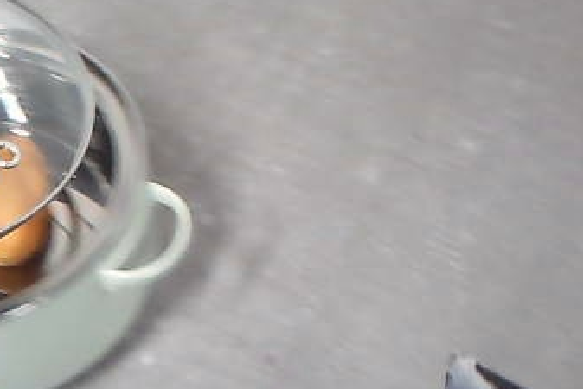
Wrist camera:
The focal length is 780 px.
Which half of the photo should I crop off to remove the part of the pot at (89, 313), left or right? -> left
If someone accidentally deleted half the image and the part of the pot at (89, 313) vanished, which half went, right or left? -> left
